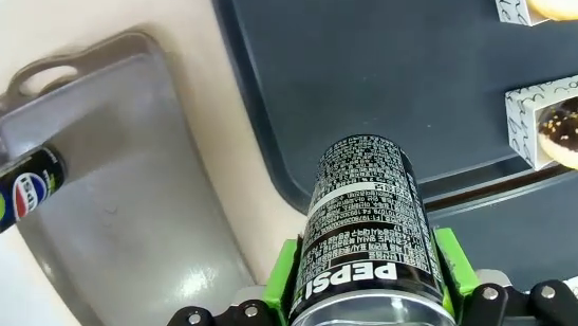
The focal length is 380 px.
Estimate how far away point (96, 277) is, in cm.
38.0
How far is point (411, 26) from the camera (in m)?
0.283
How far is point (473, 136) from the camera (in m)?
0.320
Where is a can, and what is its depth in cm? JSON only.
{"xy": [370, 318], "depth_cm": 9.4}
